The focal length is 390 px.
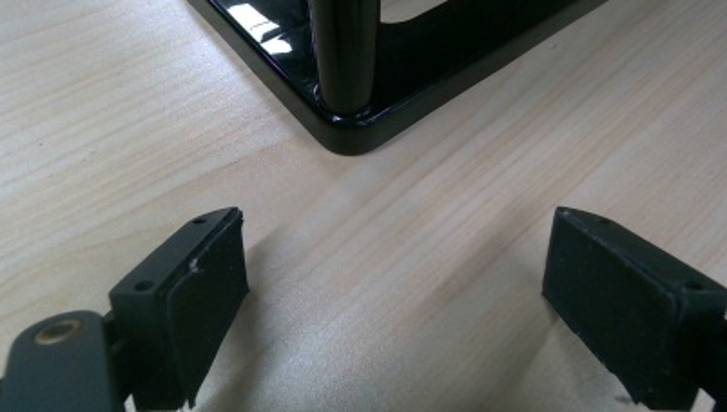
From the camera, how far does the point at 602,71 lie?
0.467 feet

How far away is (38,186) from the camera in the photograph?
4.54 inches

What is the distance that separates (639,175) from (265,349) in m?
0.12

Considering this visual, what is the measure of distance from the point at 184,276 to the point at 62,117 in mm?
102

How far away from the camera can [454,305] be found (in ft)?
0.33

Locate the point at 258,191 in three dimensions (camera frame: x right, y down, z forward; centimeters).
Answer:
(-3.1, -0.4, 11.6)

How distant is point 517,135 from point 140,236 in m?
0.12

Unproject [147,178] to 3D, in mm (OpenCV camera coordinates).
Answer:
(-65, -8, 117)

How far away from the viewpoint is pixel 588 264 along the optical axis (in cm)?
7.6

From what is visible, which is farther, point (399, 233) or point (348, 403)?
point (399, 233)

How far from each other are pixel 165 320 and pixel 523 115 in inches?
4.73

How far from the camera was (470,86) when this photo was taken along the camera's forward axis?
0.443 feet

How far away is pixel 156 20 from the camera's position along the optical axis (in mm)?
151

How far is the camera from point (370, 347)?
3.77 inches

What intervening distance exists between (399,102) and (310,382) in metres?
0.08

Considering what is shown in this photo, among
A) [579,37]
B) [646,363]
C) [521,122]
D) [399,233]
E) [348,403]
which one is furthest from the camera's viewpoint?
[579,37]

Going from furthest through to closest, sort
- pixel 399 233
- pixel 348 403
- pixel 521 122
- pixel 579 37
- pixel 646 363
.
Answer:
pixel 579 37 > pixel 521 122 > pixel 399 233 > pixel 348 403 > pixel 646 363

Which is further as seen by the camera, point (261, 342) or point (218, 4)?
point (218, 4)

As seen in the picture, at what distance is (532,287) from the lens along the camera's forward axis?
0.341 ft

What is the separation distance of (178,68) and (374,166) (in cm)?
8.1

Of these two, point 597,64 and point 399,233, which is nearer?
point 399,233

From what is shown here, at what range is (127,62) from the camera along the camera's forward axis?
14.0 cm

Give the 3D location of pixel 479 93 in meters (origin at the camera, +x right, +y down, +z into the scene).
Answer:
(0.040, -0.039, 0.136)
